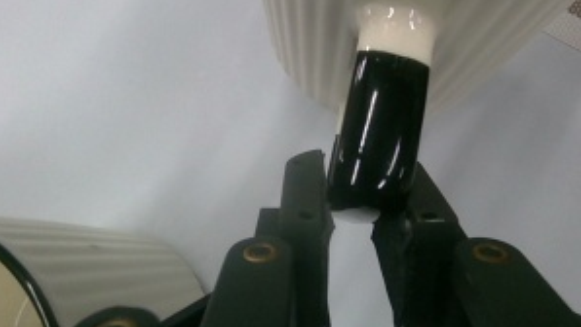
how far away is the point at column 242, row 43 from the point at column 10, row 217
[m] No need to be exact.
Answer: ~0.13m
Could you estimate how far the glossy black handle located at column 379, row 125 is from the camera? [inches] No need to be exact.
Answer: I'd say 3in.
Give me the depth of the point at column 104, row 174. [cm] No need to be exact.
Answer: Depth: 20cm.
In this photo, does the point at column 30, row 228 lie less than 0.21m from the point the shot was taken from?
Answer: yep
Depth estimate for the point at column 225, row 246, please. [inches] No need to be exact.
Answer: Approximately 7in.
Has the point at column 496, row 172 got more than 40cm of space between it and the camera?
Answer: nope
